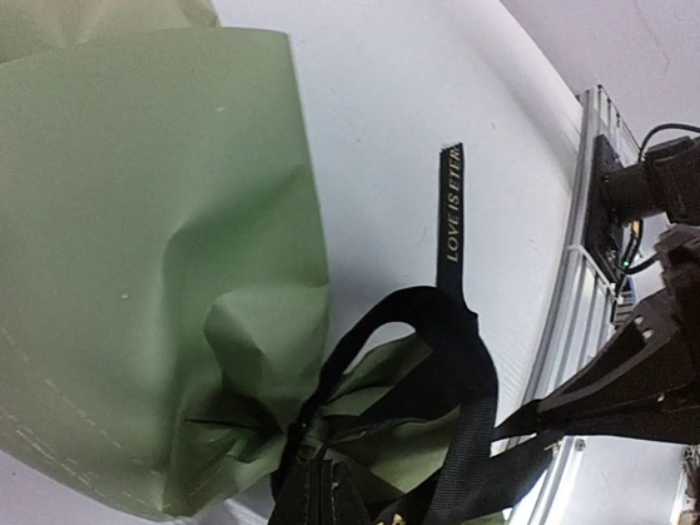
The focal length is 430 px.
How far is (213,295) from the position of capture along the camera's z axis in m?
0.124

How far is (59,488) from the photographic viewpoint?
0.135 metres

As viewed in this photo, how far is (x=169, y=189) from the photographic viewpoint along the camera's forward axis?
86mm

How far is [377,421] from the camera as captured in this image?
0.143 metres

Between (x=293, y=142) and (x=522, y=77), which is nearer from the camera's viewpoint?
(x=293, y=142)

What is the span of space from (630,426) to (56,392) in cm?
20.2

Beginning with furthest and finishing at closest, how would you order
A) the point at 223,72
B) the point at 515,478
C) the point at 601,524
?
the point at 601,524
the point at 515,478
the point at 223,72

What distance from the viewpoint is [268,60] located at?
0.347 feet

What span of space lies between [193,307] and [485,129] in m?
0.310

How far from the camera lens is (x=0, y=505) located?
0.386ft

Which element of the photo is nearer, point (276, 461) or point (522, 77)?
point (276, 461)

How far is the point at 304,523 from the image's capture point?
0.066 meters

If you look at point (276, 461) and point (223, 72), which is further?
point (276, 461)

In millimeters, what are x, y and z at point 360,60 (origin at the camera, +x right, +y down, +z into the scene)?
(9, -143, 280)

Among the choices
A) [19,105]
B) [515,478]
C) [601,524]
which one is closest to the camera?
[19,105]

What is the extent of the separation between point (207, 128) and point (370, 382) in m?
0.116

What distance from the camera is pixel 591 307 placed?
37.1 cm

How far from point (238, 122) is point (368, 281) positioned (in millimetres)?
158

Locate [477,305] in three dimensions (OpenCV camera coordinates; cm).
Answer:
(9.1, 3.0, 29.3)

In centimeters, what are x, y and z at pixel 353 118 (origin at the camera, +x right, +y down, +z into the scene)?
(0.3, -9.3, 26.5)

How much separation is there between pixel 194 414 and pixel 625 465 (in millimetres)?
474

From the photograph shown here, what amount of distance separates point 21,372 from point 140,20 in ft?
0.476

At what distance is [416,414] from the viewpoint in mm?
144
